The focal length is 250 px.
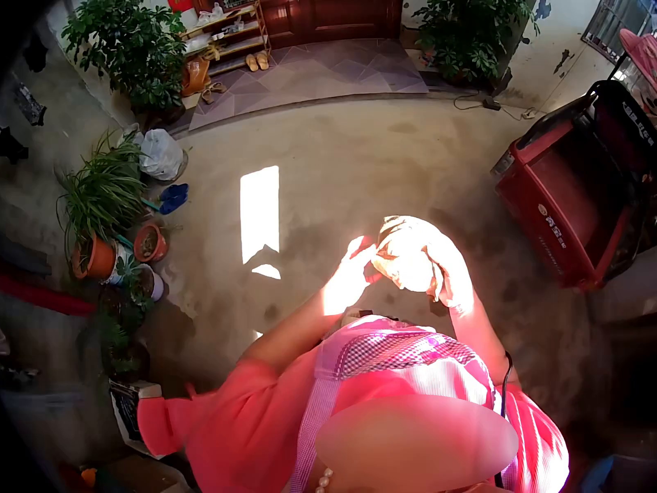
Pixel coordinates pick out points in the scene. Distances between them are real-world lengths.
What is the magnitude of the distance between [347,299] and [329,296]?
0.122 feet

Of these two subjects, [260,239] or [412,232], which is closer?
[412,232]

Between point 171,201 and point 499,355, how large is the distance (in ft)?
6.181

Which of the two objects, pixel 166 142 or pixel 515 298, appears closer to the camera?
pixel 515 298

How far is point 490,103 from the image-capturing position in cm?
146.4

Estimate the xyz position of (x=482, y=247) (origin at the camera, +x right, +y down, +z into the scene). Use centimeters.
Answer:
(91.2, 0.7, 130.8)

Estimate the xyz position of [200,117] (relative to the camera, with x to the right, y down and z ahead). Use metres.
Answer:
(-1.023, -0.987, 1.594)

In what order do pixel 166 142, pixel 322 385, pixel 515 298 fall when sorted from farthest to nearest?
pixel 166 142 → pixel 515 298 → pixel 322 385

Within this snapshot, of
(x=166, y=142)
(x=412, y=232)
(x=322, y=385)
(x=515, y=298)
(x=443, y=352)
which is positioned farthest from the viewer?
(x=166, y=142)

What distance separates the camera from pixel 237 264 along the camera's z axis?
138.3 cm

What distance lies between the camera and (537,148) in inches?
31.52

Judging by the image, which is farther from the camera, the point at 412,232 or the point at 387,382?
the point at 412,232

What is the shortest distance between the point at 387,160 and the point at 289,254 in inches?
35.01

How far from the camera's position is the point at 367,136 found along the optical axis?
165.4 centimetres

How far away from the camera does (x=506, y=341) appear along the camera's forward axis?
1184mm

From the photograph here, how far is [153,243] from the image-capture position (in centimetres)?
137.7

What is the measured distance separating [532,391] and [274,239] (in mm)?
1903

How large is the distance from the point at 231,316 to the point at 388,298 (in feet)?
2.871

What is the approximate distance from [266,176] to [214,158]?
1.691 feet

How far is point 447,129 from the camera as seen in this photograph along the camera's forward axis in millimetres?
1513

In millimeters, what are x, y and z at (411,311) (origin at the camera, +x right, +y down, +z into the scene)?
(387, 310, 1125)

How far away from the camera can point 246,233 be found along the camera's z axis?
4.686 ft

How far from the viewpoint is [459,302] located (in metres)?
0.357
